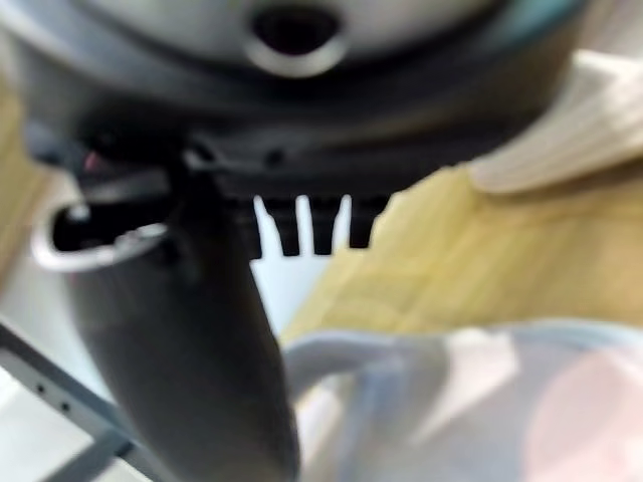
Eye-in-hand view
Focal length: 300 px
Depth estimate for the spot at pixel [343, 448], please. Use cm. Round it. 15 centimeters
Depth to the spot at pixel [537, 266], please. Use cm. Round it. 13 centimeters
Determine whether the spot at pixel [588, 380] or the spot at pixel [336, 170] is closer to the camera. the spot at pixel [336, 170]
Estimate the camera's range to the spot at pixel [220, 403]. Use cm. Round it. 7 centimeters
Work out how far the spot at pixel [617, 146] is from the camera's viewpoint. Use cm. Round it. 10 centimeters
